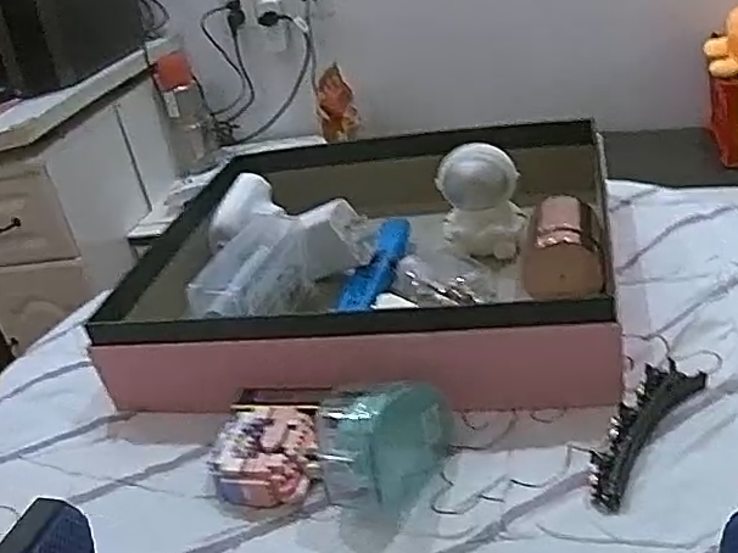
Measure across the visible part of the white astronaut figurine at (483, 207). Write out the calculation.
Actual size: about 7.3 cm
Endpoints: (473, 143), (491, 258)
Size in pixels = sqrt((491 - 473)^2 + (258 - 143)^2) = 116 px
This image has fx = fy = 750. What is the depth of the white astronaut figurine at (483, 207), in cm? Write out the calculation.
Depth = focal length * actual size / size in pixels = 750 * 7.3 / 116 = 47.2 cm
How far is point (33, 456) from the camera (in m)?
0.387
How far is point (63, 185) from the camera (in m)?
1.213
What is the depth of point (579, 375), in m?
0.341
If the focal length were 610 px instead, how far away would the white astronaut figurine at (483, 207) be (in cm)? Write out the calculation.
Depth = focal length * actual size / size in pixels = 610 * 7.3 / 116 = 38.4 cm
